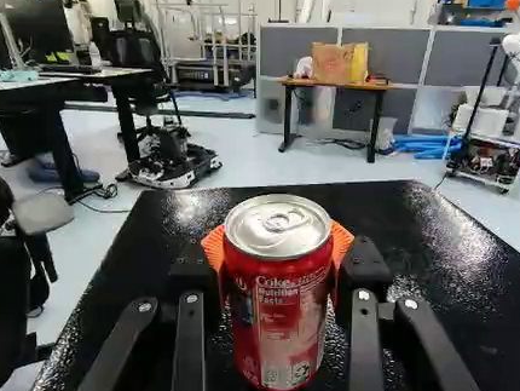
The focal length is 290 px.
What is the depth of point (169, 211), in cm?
39.2
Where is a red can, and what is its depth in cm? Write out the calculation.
Location: (276, 234)
Endpoints: (230, 293), (328, 293)
Size in pixels = 328 - 230 = 98 px
True size ≈ 5.1 cm
Depth = focal length × true size / size in pixels = 290 × 5.1 / 98 = 15.1 cm
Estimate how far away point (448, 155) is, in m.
2.755
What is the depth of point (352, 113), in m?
3.224
